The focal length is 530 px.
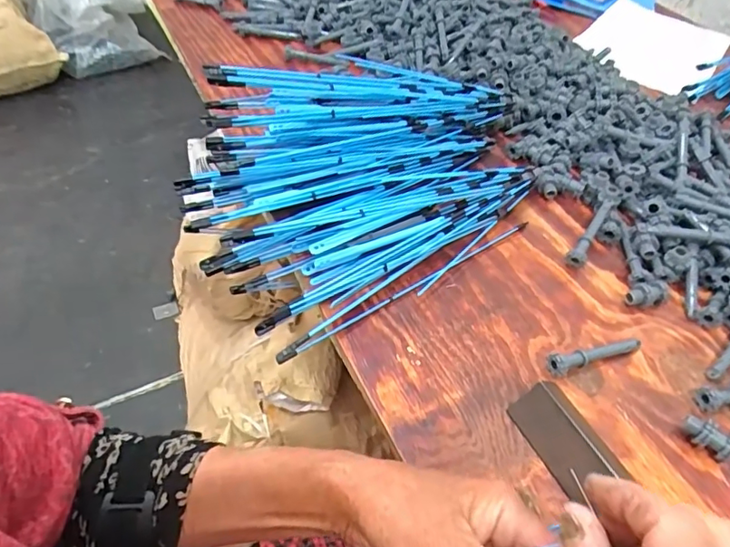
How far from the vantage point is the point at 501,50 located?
772 mm

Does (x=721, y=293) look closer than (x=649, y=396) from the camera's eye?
No

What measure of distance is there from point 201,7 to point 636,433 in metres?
0.96

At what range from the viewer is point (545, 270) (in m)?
0.55

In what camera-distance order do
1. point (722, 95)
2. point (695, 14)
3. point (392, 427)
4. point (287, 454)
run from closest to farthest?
point (287, 454) < point (392, 427) < point (722, 95) < point (695, 14)

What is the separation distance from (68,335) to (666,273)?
151.1 cm

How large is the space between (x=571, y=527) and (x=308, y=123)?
0.46 metres

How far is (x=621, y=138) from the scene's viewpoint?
26.04 inches

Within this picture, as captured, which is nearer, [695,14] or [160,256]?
[160,256]

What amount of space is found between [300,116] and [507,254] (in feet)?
0.88

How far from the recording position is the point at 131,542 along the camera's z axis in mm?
339

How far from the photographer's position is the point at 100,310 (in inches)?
60.62

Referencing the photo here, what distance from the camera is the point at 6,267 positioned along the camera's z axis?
1.54 meters

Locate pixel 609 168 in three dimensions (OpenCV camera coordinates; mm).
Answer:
(296, -127, 633)

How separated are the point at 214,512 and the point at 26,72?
2.59 meters

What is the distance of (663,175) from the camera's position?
24.40 inches

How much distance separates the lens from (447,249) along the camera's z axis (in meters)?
0.56

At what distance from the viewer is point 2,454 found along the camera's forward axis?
0.27 m

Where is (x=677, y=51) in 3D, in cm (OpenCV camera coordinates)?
(58.6, -41.7, 96.9)

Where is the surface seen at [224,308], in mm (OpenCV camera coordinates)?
(-258, 63, 980)

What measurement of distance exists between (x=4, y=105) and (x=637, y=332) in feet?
8.73

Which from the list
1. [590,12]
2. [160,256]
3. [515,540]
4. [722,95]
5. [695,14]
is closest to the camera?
[515,540]

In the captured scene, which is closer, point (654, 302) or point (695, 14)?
point (654, 302)
